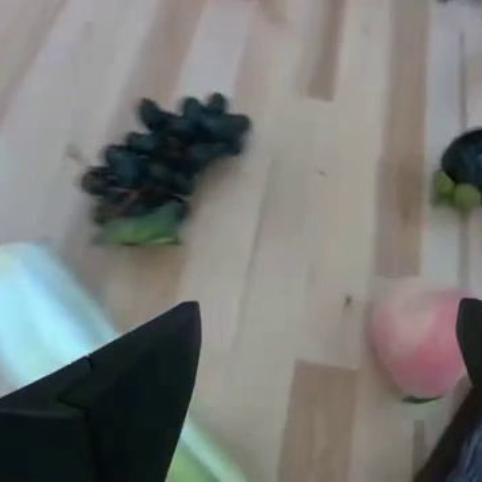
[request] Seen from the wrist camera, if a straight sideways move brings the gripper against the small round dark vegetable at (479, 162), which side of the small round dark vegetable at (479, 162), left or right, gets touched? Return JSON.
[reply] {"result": "left"}
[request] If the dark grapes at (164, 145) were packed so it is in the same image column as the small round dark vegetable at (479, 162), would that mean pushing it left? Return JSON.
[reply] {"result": "no"}
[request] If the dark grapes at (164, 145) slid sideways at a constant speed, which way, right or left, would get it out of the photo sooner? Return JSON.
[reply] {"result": "left"}
